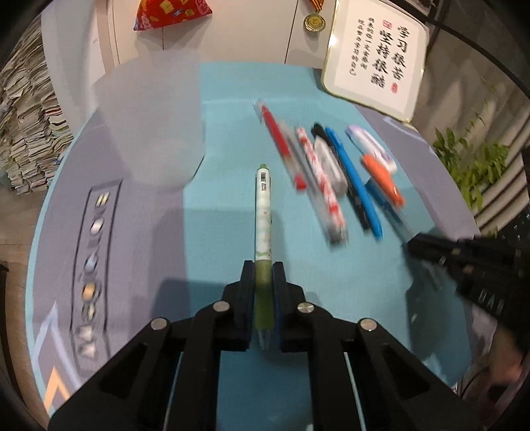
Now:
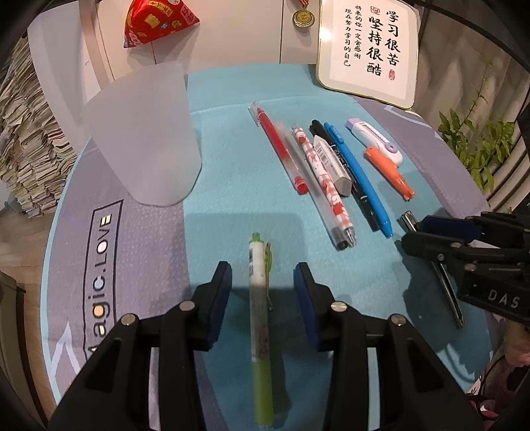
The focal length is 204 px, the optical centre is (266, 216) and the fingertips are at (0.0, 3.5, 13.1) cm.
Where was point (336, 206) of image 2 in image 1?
[332, 207]
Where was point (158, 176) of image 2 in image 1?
[163, 161]
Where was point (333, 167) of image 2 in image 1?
[332, 169]
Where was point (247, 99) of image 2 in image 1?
[253, 96]
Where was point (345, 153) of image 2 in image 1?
[343, 158]
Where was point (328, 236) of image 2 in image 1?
[322, 234]
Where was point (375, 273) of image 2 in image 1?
[366, 272]
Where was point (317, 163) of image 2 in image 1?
[317, 164]
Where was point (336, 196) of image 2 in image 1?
[332, 197]
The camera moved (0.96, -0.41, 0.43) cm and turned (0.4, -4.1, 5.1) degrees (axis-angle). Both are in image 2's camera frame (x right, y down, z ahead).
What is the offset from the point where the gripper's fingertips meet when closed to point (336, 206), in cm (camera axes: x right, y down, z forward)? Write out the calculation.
Same point in image 1: (332, 207)
Lens distortion: small
With the camera's turn undone = (332, 207) rotated by (-0.4, 4.1, -5.1) degrees = (347, 202)
Shift in x = 347 - 336 = 11 px
Pixels from centre = 347 - 266 = 81 px
Depth = (focal length * move right - pixels from centre * move ahead) / shift = (204 * 0.96 - 81 * 0.43) / 11 = (195.84 - 34.83) / 11 = 161.01 / 11 = 14.6 cm
Right of the camera ≈ 5.2 cm
Down from the camera ≈ -0.8 cm
From the fingertips = (right, down, depth) - fingertips = (5.2, -0.8, 14.6) - (0.0, 3.5, 13.1) = (5.2, -4.3, 1.5) cm
Between the fingers? no
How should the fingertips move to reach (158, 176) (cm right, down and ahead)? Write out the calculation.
Same point in image 1: (163, 161)
Lens distortion: noticeable, but triangulation still works here
With the camera's turn undone = (163, 161) rotated by (-0.4, 4.1, -5.1) degrees = (177, 173)
Shift in x = 177 - 158 = 19 px
Pixels from centre = 177 - 266 = -89 px
Depth = (focal length * move right - pixels from centre * move ahead) / shift = (204 * 0.96 - (-89) * 0.43) / 19 = (195.84 - (-38.27)) / 19 = 234.11 / 19 = 12.3 cm
Right of the camera ≈ -7.4 cm
Down from the camera ≈ -2.7 cm
From the fingertips = (right, down, depth) - fingertips = (-7.4, -2.7, 12.3) - (0.0, 3.5, 13.1) = (-7.4, -6.2, -0.8) cm
Between the fingers? no
